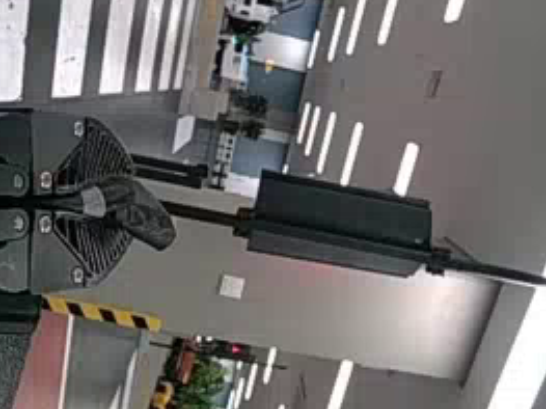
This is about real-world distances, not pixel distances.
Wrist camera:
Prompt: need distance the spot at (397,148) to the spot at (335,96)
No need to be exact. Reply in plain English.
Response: The spot at (397,148) and the spot at (335,96) sit about 395 cm from each other.

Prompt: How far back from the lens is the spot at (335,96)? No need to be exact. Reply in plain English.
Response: The camera sees the spot at (335,96) at a depth of 827 cm.

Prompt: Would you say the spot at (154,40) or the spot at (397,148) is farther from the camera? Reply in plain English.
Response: Between the spot at (154,40) and the spot at (397,148), the more distant from the lens is the spot at (397,148).

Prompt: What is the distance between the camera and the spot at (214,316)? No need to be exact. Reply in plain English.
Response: The camera is separated from the spot at (214,316) by 245 cm.

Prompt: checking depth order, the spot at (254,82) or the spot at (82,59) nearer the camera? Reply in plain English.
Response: Between the spot at (254,82) and the spot at (82,59), the one more in the foreground is the spot at (82,59).

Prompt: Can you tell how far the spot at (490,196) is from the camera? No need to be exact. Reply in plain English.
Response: The depth of the spot at (490,196) is 278 cm.

